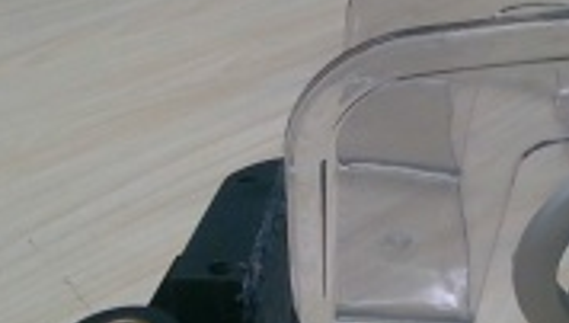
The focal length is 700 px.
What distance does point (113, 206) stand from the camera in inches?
11.05

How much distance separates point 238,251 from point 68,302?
0.593 ft

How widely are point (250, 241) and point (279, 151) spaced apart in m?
0.227

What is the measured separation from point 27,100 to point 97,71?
0.038 metres

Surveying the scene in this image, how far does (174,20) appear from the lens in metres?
0.411

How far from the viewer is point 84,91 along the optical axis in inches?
13.84

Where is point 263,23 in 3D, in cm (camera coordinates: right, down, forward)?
(-1.0, -7.9, 40.4)

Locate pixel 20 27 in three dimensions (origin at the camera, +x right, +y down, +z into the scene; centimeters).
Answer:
(-14.4, -7.4, 40.7)

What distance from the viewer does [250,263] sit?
77 mm

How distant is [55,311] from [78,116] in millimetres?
118

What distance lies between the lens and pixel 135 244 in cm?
26.4

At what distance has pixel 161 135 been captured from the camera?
31.8 cm

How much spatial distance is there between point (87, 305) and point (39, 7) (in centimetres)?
24.4

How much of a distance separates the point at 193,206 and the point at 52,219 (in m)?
0.052

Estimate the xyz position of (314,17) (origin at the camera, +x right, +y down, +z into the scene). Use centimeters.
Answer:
(1.9, -8.4, 40.9)

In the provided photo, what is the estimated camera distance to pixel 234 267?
0.075m

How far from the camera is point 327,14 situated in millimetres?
411

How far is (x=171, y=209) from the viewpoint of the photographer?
10.94 inches
